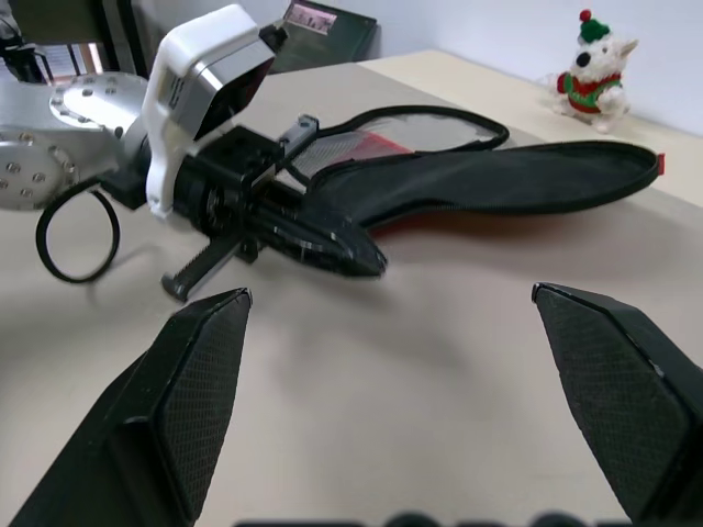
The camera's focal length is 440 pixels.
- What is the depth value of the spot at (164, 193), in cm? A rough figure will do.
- Approx. 21 centimetres
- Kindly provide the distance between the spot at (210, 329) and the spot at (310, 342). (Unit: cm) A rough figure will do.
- Approx. 19 centimetres
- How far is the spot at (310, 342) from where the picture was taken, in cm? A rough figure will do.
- Approx. 26 centimetres
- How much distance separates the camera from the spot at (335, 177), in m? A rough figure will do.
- Approx. 0.40 metres
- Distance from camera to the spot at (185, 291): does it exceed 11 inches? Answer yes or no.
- No
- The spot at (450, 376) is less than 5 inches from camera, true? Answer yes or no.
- No
